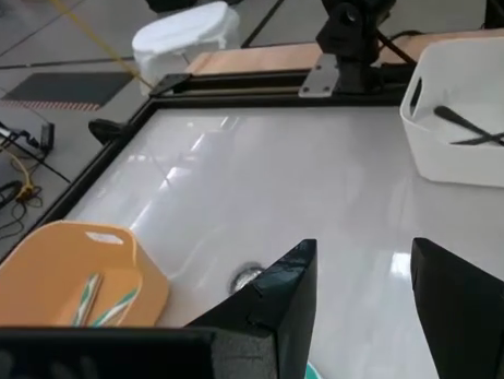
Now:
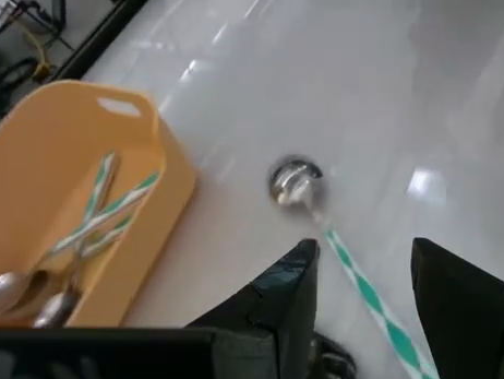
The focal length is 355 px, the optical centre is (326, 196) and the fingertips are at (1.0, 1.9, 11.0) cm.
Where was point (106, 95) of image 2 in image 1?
[94, 230]
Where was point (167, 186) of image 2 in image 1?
[144, 299]
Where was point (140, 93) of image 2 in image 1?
[122, 228]
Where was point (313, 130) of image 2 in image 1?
[267, 239]
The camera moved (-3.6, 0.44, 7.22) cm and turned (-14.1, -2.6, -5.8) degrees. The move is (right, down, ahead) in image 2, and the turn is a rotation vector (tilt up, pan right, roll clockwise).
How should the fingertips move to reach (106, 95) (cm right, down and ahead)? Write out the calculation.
In image 1: (94, 230)
Lens distortion: small
With the camera's turn undone = (94, 230) rotated by (14.1, 2.6, 5.8) degrees = (115, 120)
Disparity in y = 120 - 95 = 25 px
Pixels from centre = 120 - 196 = -76 px
Depth = (focal length * move down - pixels from centre * move ahead) / disparity = (355 * 0.44 - (-76) * 7.22) / 25 = (156.2 - (-548.72)) / 25 = 704.92 / 25 = 28.2 cm
Right of the camera: about -17.8 cm
Down from the camera: about -8.1 cm
Offset = (right, down, depth) - fingertips = (-17.8, -8.1, 28.2) - (1.0, 1.9, 11.0) = (-18.8, -10.0, 17.2) cm
Between the fingers? no
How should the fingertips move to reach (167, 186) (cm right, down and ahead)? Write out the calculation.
In image 1: (144, 299)
Lens distortion: small
With the camera's turn undone = (144, 299) rotated by (14.1, 2.6, 5.8) degrees = (165, 191)
Disparity in y = 191 - 186 = 5 px, too small to triangulate
Estimated depth: about 26.0 cm
Right of the camera: about -11.8 cm
Down from the camera: about -0.8 cm
Offset = (right, down, depth) - fingertips = (-11.8, -0.8, 26.0) - (1.0, 1.9, 11.0) = (-12.8, -2.7, 15.0) cm
Between the fingers? no
